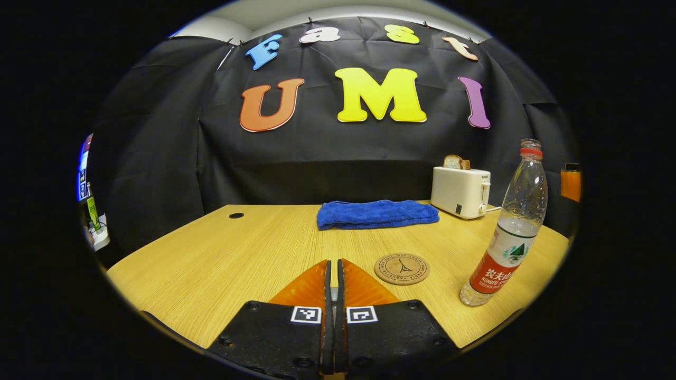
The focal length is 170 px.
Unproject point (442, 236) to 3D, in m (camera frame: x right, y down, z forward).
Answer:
(0.241, 0.112, 0.319)

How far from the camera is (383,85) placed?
50.7 centimetres

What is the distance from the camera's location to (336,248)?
0.313 meters

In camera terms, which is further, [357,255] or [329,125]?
[329,125]

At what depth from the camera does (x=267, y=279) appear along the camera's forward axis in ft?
0.672

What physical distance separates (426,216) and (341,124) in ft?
1.480

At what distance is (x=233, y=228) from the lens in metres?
0.381

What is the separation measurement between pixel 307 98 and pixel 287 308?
2.352ft

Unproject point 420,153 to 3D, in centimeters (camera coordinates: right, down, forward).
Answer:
(30.6, -16.6, 54.8)

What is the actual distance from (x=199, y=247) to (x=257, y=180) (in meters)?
0.426

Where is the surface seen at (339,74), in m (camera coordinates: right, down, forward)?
(0.010, -0.545, 0.524)

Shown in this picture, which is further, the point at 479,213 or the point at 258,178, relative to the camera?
the point at 258,178

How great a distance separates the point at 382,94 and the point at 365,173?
35.8 centimetres

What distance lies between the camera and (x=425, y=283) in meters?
0.186

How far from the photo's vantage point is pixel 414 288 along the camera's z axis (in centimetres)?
17.8

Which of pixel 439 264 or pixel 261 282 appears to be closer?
pixel 261 282

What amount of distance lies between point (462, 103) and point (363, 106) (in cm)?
43.9

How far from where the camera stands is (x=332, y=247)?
0.318m

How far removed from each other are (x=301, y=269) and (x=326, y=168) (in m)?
0.430

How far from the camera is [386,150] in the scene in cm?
56.4

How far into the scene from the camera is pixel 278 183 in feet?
2.065

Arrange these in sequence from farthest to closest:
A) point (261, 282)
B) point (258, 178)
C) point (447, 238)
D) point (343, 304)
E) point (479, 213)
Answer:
point (258, 178) → point (479, 213) → point (447, 238) → point (261, 282) → point (343, 304)

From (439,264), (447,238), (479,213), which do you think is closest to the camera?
(439,264)
